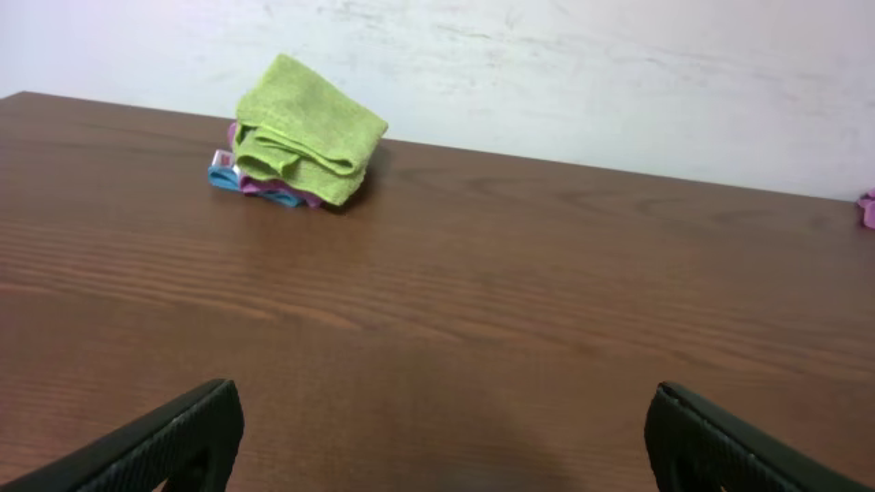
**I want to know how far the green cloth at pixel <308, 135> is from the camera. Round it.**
41 cm.

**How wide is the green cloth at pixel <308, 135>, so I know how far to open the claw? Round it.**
13 cm.

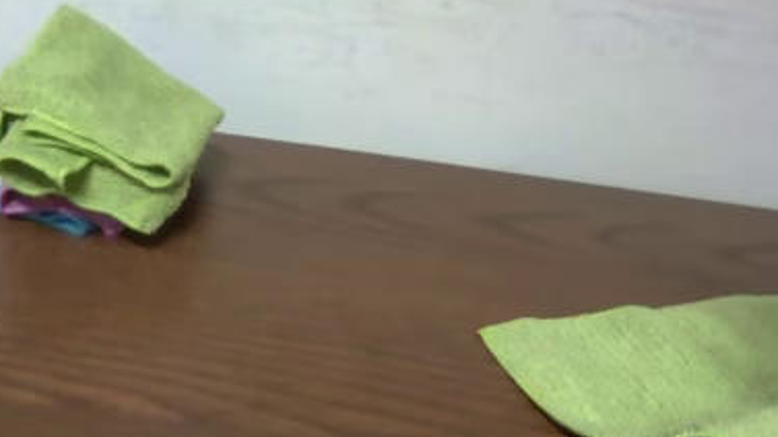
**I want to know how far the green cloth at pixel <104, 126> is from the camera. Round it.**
41 cm.

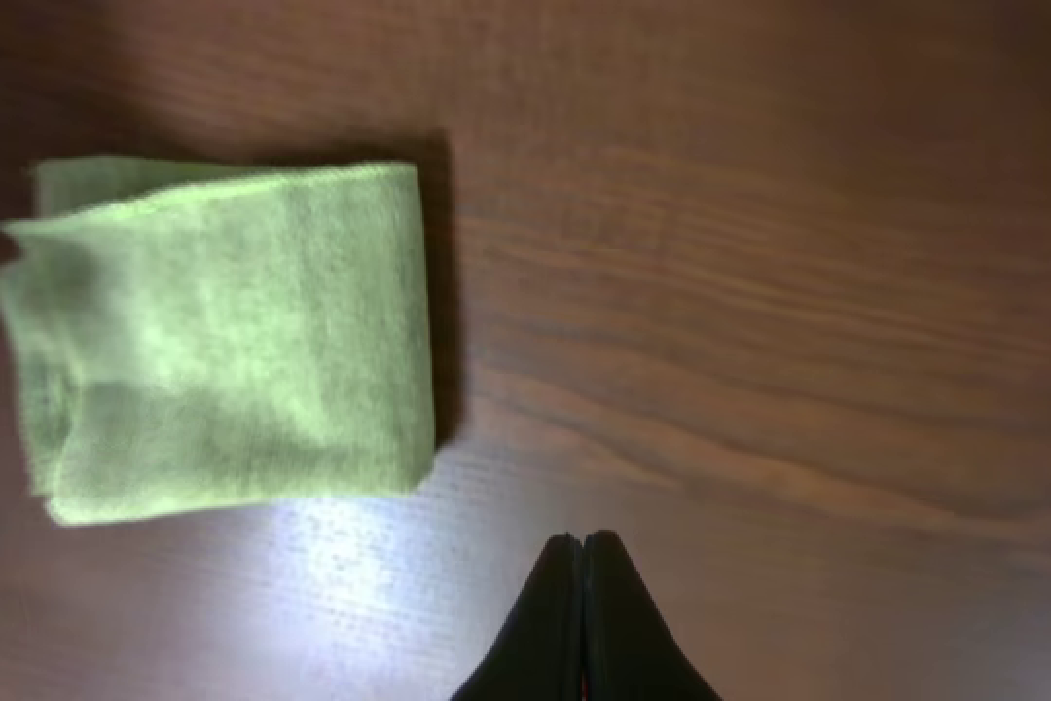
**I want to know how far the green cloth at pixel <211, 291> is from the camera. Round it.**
22 cm.

